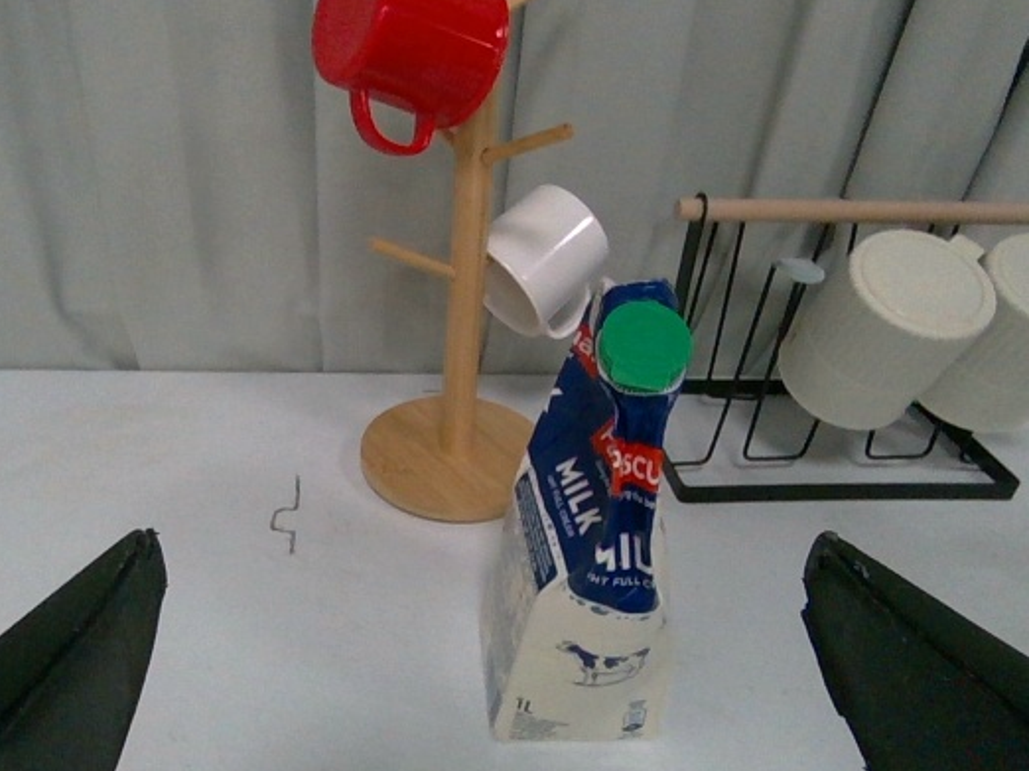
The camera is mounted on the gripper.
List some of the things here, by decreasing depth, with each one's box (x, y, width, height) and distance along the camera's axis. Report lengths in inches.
- black dish rack: [664, 195, 365, 308], 21.9 in
- white mug: [485, 185, 124, 154], 18.0 in
- white mug: [779, 229, 216, 201], 16.1 in
- milk carton: [481, 282, 209, 459], 11.8 in

